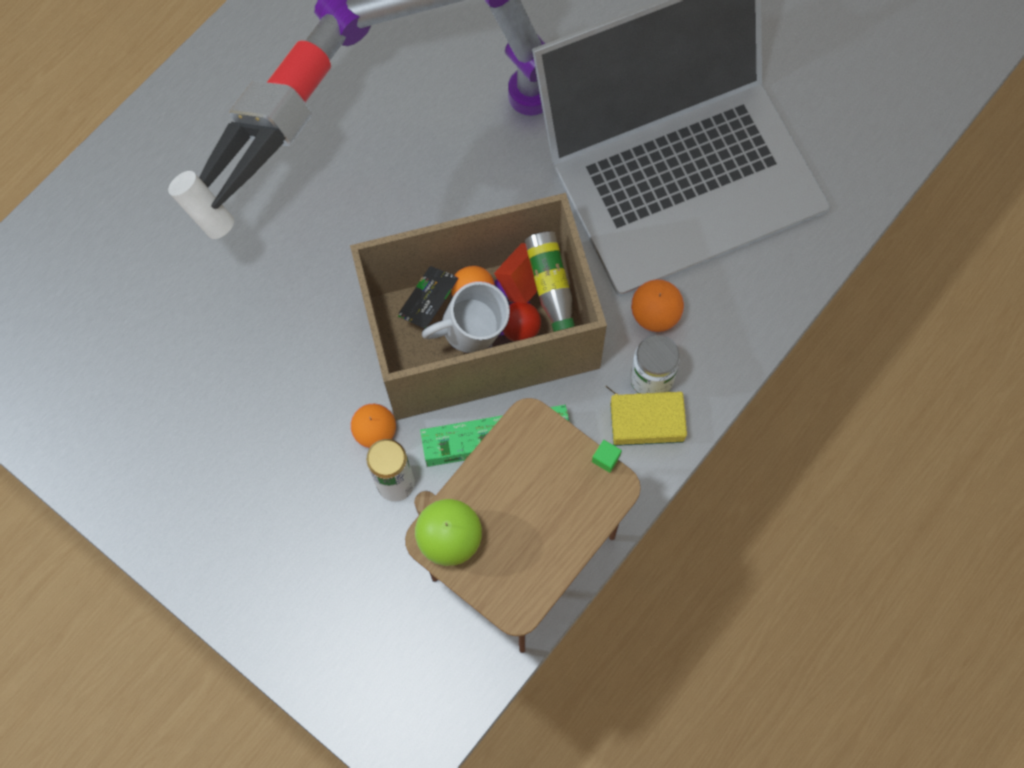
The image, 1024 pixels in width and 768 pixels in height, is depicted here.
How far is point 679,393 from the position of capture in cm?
189.5

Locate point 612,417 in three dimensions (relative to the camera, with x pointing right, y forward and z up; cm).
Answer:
(14.0, 189.4, -4.7)

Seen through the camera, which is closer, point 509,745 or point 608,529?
point 608,529

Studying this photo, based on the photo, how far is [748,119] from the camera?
6.747 ft

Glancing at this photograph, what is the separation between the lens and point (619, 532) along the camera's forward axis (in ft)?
6.127

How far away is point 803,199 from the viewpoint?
2.014 metres

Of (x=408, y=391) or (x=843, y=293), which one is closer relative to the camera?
(x=408, y=391)

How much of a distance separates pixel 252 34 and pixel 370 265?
503 millimetres

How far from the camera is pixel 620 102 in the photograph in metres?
1.996

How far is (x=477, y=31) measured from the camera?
2126 mm

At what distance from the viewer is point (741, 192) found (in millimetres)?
2018

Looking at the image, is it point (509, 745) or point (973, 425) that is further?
point (973, 425)

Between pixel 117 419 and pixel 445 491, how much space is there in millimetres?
576

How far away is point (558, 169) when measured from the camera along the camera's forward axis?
6.673 feet

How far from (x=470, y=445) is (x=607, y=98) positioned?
1.795 ft

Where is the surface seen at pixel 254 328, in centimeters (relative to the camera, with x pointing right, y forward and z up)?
(-37.2, 197.0, 8.0)

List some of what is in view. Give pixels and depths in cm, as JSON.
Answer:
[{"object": "bottle", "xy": [551, 279], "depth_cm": 183.0}, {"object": "sponge", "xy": [648, 418], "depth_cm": 188.3}]

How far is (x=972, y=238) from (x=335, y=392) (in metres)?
1.510
